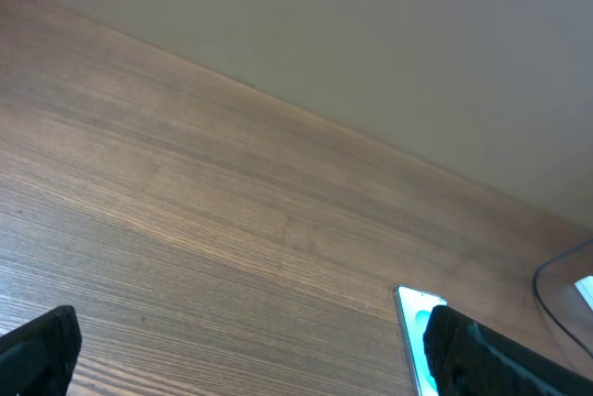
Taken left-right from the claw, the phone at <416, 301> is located 7.3 inches right.
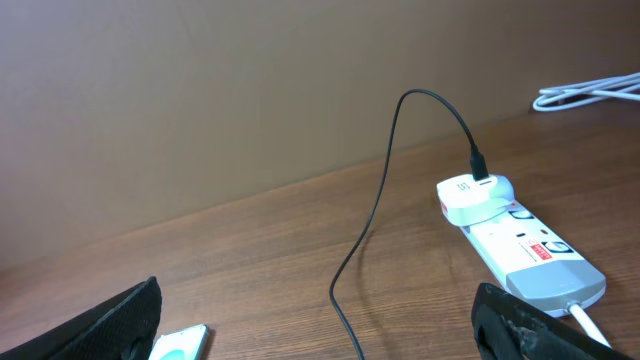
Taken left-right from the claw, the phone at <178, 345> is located 6.0 inches left.
